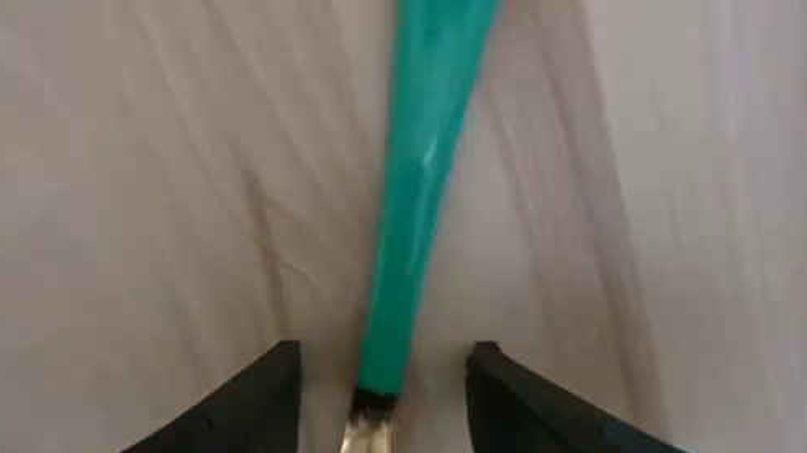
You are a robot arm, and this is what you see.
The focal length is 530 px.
**What is the current distance between the fingertips and the teal handle in cm? Roughly is fine. Say it as you would aloud.**
Seven centimetres.

